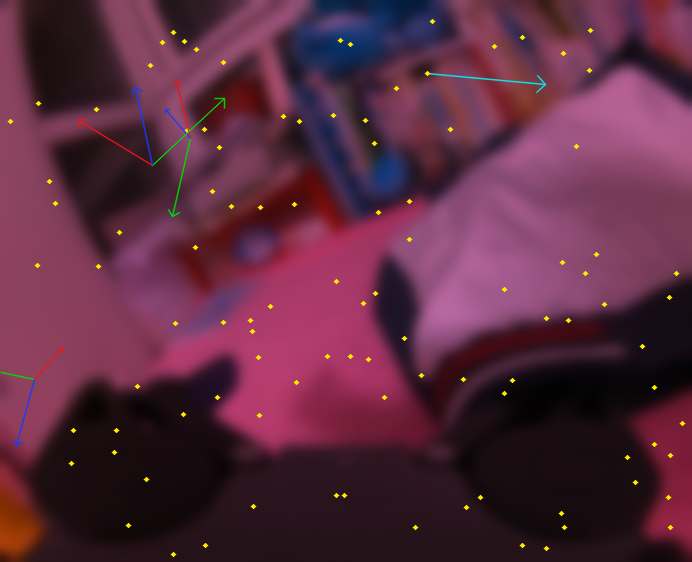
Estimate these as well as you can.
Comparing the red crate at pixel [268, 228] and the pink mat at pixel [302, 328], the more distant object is the red crate.
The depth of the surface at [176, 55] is 67 cm.
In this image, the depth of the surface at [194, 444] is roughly 6 cm.
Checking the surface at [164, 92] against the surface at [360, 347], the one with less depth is the surface at [360, 347].
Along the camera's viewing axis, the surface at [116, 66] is 59 cm out.
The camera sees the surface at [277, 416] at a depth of 21 cm.
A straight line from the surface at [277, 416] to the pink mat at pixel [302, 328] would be 12 cm long.
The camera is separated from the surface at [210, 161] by 53 cm.
